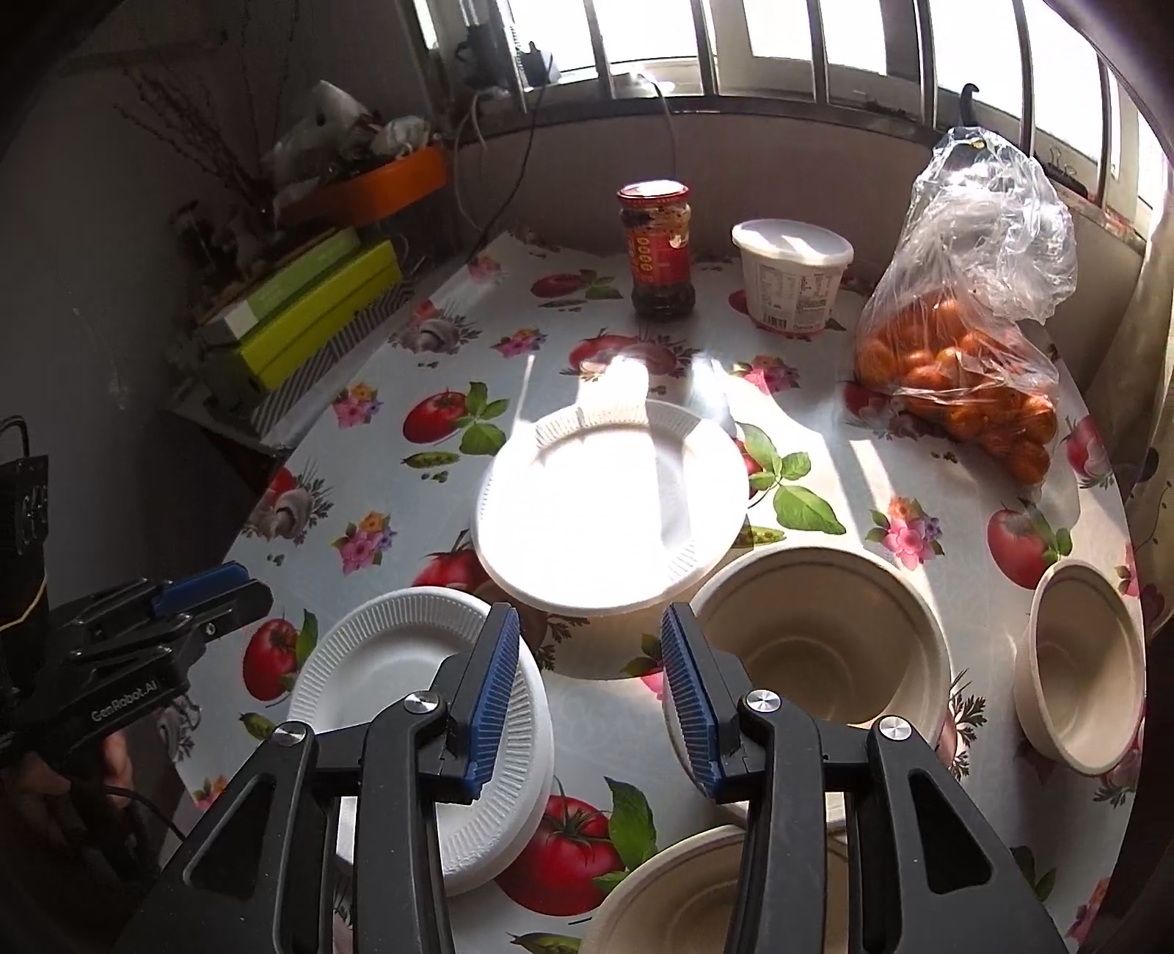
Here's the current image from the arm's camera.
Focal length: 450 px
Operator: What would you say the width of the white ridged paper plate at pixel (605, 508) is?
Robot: ~6.6 inches
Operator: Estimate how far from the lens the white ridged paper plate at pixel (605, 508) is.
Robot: ~11.5 inches
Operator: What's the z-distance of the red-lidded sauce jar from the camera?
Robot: ~13.1 inches
